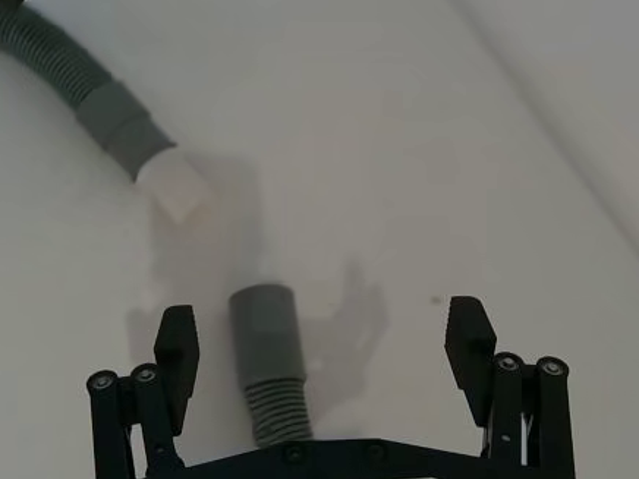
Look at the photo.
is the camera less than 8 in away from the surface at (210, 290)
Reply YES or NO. NO
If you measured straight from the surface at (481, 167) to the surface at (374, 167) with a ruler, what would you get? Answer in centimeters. ~7.7 cm
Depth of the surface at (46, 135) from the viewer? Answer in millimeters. Depth: 286 mm.
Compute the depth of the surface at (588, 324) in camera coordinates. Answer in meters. It's 0.349 m away.
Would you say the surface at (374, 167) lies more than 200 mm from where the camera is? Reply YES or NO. YES
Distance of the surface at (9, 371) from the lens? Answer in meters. 0.230 m from the camera.
